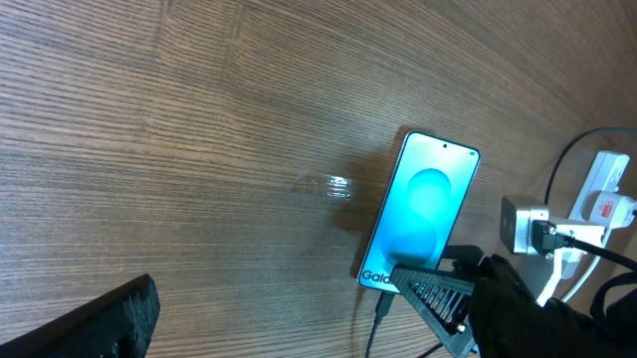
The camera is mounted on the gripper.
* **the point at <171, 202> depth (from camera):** 19.4 cm
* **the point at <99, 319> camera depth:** 6.9 cm
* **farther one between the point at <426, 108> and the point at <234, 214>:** the point at <426, 108>
